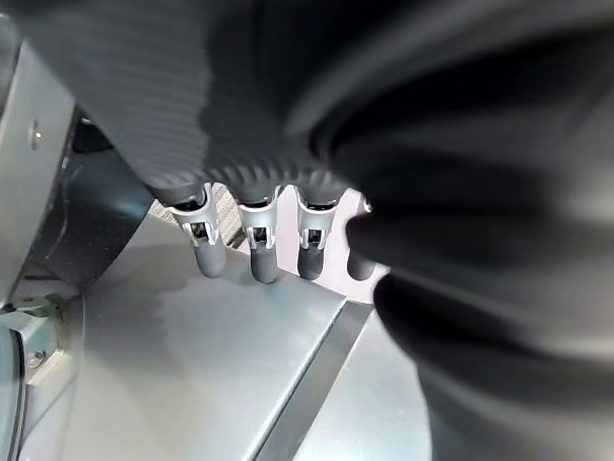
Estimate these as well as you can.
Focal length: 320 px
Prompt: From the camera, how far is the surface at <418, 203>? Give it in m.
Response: That's 0.064 m.

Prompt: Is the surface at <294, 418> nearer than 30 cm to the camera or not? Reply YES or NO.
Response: YES.

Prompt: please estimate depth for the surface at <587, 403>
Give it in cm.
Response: 5.5 cm from the camera.

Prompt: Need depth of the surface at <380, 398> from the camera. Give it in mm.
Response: 147 mm.

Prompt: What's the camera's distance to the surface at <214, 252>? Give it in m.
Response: About 0.177 m.

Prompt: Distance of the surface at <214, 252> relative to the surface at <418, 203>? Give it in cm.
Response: Roughly 13.6 cm in a straight line.

